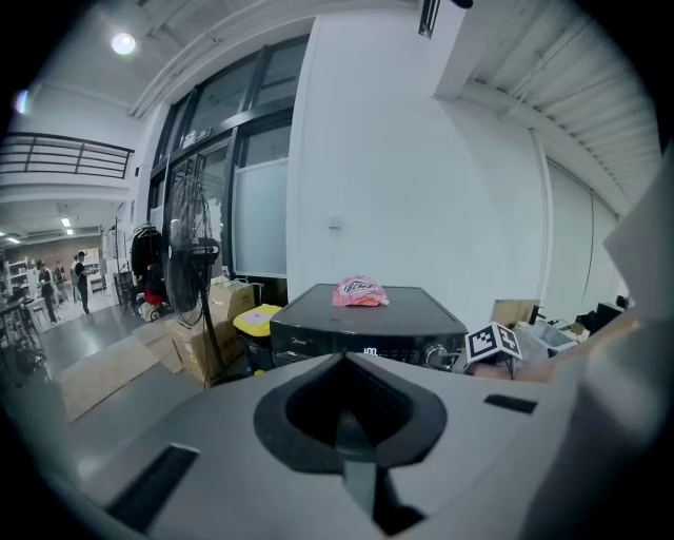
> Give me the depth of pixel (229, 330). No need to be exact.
Looks like 45 inches.
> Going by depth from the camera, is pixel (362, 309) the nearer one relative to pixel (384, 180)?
yes
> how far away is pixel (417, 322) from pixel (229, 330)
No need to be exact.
approx 55 inches
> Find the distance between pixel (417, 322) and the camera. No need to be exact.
Close to 17 inches.
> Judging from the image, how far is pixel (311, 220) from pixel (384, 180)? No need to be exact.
Roughly 23 inches.
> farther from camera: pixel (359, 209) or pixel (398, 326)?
That's pixel (359, 209).
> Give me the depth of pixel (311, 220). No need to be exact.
Roughly 44 inches from the viewpoint.
